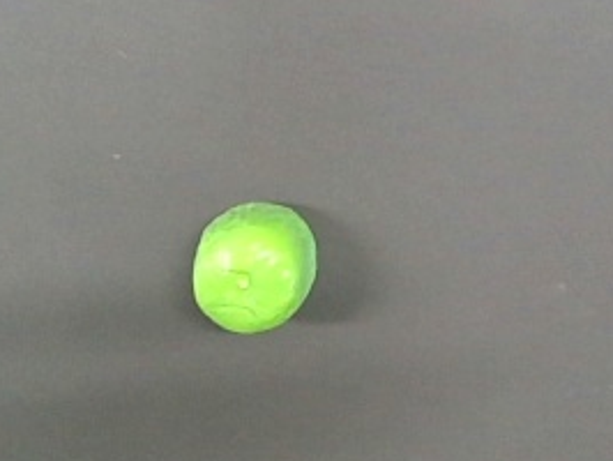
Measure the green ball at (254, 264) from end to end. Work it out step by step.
Physical size ≈ 7.6 cm
Endpoints: (254, 203), (254, 333)
Size in the image = 333 - 203 = 130 px
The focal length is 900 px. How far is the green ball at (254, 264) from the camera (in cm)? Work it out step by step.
Depth = focal length * physical size / size in the image = 900 * 7.6 / 130 = 52.6 cm
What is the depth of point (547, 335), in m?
0.58
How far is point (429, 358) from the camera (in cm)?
58.3
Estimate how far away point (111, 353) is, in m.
0.58
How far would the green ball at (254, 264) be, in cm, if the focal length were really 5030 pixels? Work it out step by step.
Depth = focal length * physical size / size in the image = 5030 * 7.6 / 130 = 294.1 cm
